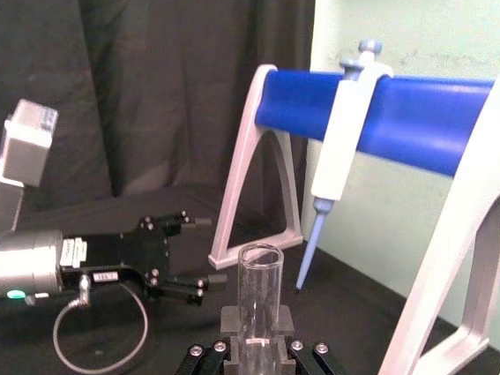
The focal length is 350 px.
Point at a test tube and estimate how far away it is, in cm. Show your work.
Pixel: (259, 258)
Opposite edges: (240, 315), (278, 315)
Size in pixels = 278 - 240 = 38 px
Real size ≈ 1.6 cm
Depth = focal length · real size / size in pixels = 350 · 1.6 / 38 = 14.7 cm
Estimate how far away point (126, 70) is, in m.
0.66
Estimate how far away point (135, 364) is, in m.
0.35
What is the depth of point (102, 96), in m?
0.65
